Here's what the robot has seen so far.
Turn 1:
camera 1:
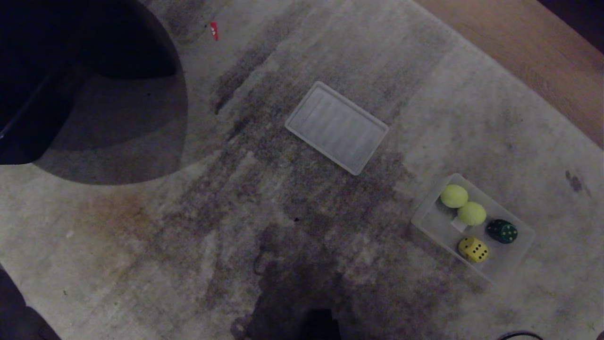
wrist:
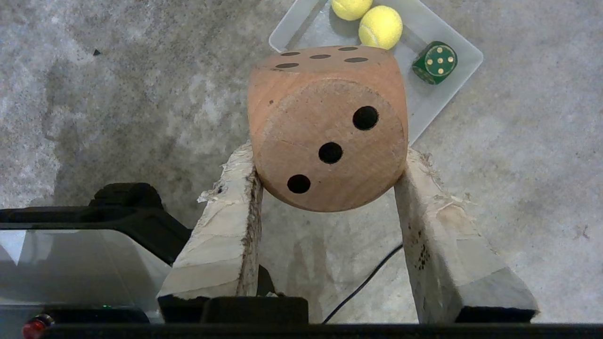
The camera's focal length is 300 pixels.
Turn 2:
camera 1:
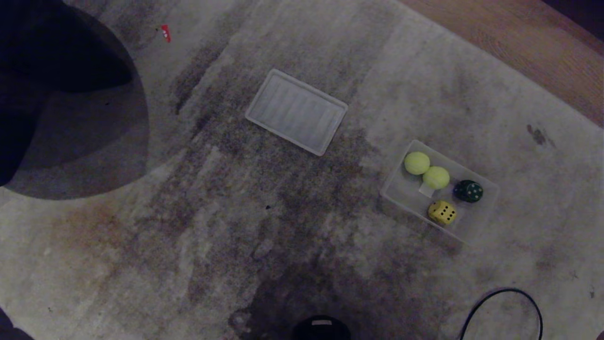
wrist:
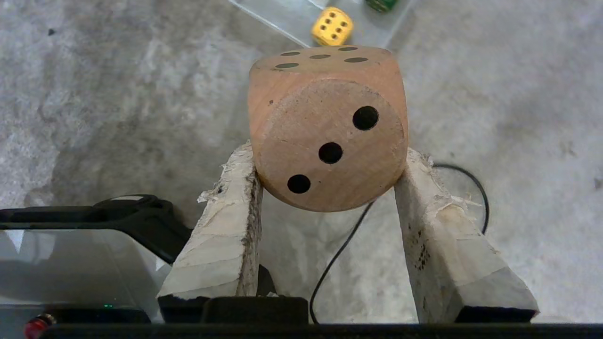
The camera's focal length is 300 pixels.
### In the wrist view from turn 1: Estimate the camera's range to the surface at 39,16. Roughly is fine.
Maybe 21 inches.

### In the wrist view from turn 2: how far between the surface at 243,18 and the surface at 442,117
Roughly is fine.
Roughly 15 inches.

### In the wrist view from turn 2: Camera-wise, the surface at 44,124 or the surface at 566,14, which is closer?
It's the surface at 566,14.

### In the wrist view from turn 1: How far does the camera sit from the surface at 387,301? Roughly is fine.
Approximately 23 inches.

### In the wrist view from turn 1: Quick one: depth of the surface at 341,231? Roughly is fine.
Its depth is about 22 inches.

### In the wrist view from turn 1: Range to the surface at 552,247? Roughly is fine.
It's 22 inches away.

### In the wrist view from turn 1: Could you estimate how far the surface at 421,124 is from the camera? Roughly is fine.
20 inches from the camera.

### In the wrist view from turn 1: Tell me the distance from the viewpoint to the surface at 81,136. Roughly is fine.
It's about 22 inches away.

